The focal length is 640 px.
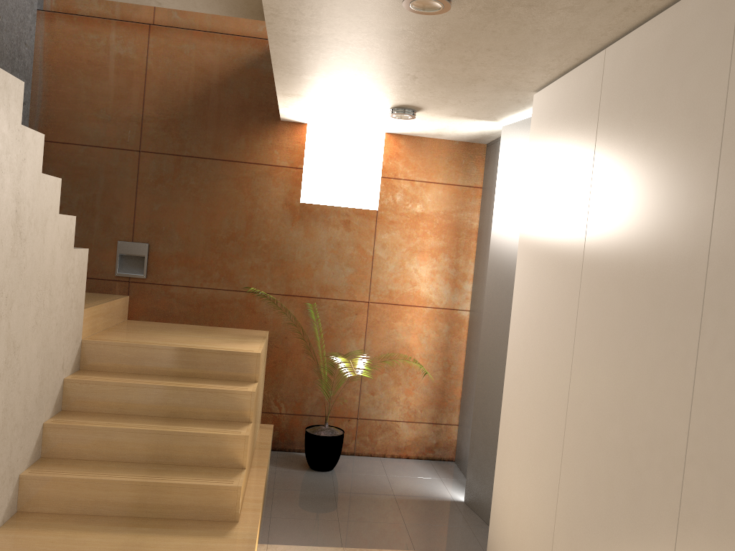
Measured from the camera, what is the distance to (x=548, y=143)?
3.09 m

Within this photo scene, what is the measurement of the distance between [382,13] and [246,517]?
8.06 ft

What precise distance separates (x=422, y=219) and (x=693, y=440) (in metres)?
3.31

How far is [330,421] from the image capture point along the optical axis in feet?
16.3

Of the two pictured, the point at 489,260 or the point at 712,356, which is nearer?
the point at 712,356

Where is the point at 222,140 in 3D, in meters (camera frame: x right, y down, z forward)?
(-1.09, -1.01, 4.77)

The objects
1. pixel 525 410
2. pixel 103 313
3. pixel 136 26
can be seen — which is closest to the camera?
pixel 525 410

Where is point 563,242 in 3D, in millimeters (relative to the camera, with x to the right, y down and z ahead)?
(867, -147, 2811)

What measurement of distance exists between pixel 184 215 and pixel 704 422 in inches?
153

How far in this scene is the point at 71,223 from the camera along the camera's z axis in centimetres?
342

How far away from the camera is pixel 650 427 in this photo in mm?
2017

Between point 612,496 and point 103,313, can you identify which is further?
point 103,313

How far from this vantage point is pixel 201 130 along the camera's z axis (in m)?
4.75

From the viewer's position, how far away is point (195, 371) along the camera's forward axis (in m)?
3.84

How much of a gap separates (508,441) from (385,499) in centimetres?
124

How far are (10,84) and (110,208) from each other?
2173 mm

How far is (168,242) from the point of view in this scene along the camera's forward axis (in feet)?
15.6

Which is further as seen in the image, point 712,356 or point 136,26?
point 136,26

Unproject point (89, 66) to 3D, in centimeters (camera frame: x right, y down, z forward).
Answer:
(-203, -153, 464)

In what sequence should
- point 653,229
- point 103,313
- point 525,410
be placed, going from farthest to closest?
point 103,313
point 525,410
point 653,229

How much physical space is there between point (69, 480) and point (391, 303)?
2.61m

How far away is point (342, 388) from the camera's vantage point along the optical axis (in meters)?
4.65

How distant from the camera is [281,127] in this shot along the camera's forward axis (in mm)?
4809
